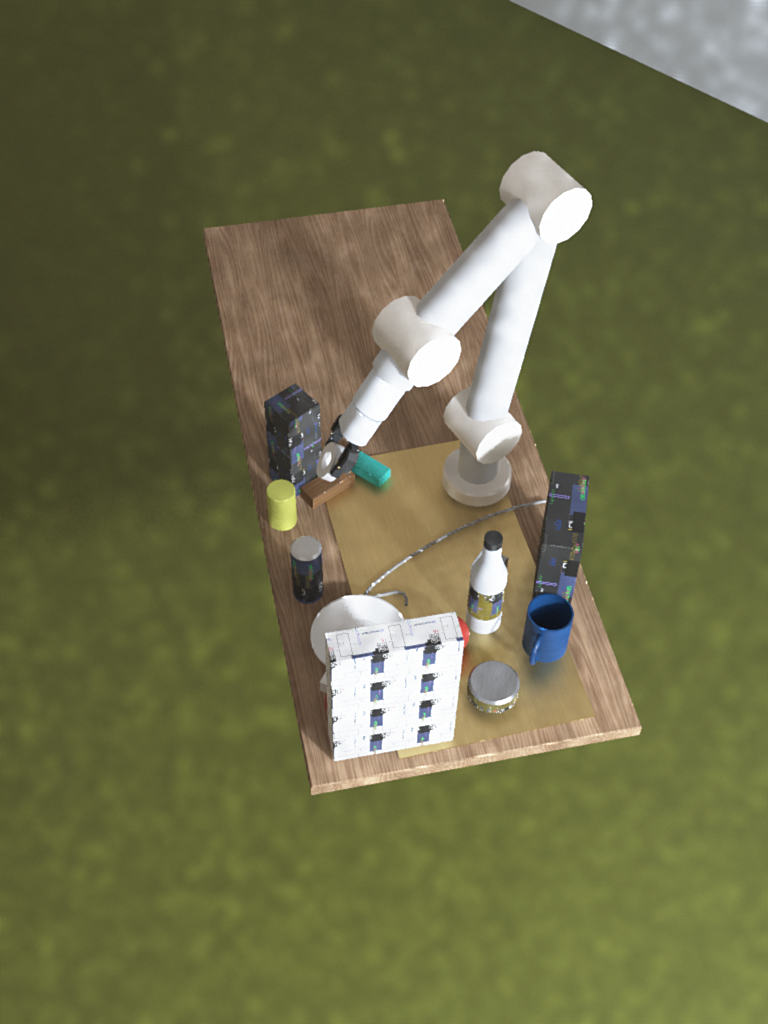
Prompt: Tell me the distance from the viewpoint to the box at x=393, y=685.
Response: 2.0 m

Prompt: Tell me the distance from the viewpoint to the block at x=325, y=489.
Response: 2.4 m

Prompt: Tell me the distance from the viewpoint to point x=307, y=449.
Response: 2.4 m

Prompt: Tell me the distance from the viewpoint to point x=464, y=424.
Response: 2.3 m

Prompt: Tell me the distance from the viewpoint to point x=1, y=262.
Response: 4.2 m

